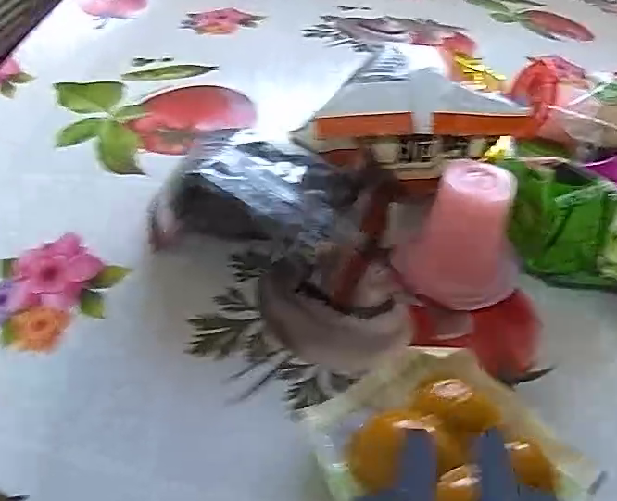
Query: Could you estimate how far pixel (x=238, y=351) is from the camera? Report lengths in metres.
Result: 0.183 m
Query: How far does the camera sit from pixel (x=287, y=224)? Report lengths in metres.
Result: 0.195 m
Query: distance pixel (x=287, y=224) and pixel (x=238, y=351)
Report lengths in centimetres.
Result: 4.6 cm
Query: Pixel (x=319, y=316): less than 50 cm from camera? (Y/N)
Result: Y
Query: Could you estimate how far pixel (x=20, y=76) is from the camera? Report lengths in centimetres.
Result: 29.9 cm
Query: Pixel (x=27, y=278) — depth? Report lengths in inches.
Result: 7.9 in
